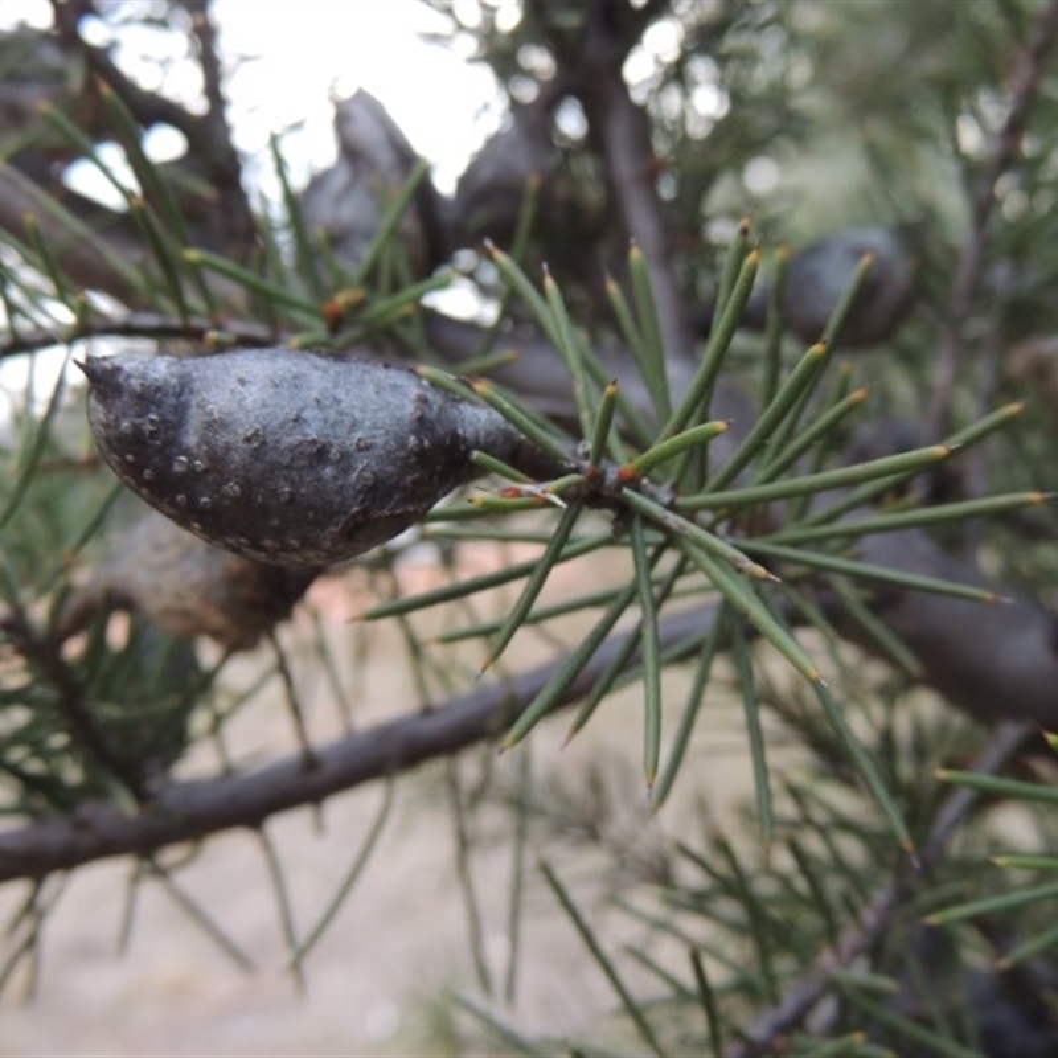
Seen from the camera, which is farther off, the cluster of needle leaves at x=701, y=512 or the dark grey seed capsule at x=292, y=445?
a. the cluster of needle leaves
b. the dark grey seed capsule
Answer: a.
